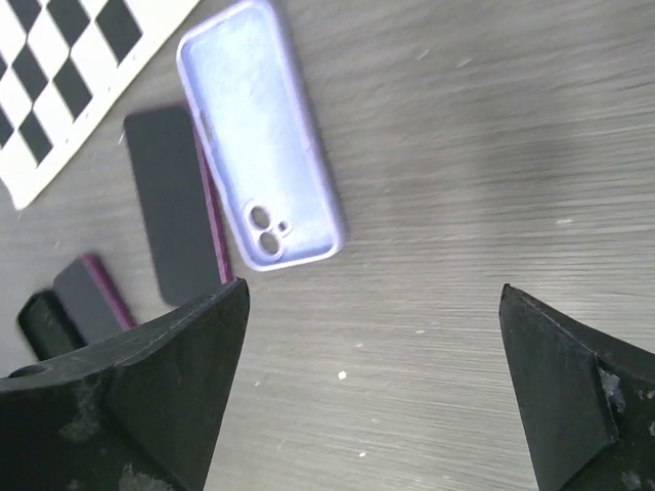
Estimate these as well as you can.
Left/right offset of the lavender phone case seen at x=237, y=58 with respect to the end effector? Close to 0.083 metres to the left.
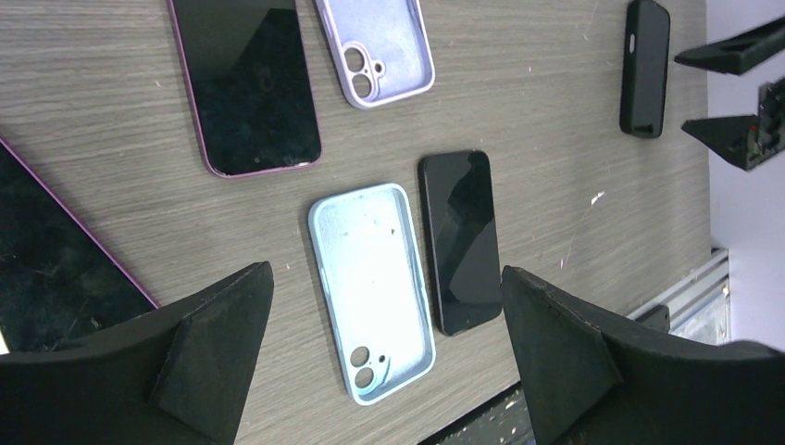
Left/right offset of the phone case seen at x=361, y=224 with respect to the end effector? Close to 0.019 metres to the left.
